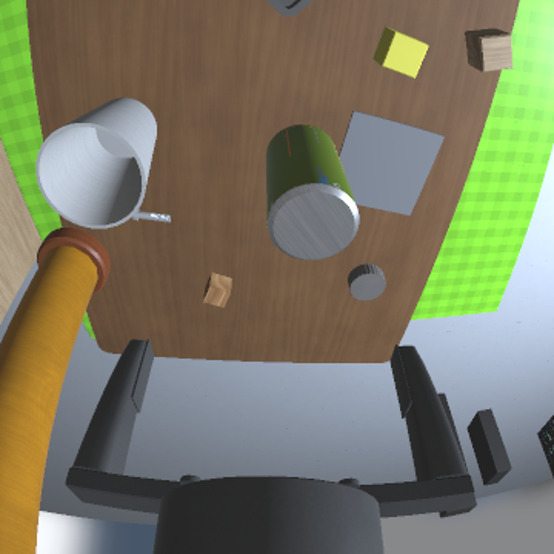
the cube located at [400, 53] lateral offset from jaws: 3.9in right
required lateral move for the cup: Left
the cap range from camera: 18.5in
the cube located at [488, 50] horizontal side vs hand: Right
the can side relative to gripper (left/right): Right
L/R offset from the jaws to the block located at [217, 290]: 2.7in left
